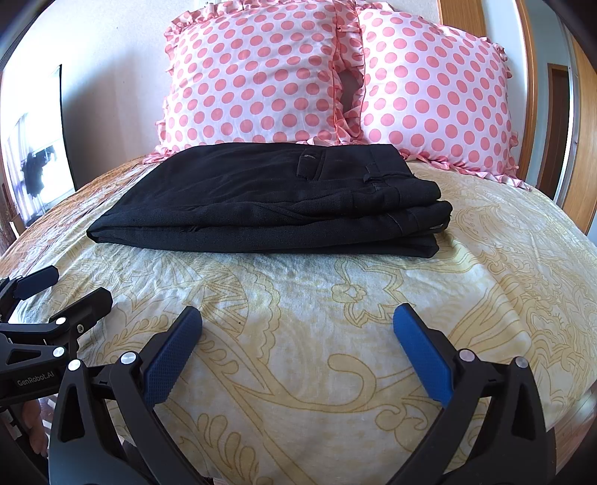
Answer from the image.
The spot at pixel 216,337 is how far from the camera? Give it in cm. 10.6 cm
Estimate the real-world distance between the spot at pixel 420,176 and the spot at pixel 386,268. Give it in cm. 24.1 cm
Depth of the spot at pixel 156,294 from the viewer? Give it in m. 0.126 m
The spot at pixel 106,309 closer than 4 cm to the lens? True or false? false
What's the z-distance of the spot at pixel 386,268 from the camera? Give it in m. 0.146 m
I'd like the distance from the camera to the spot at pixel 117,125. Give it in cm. 56.1 cm
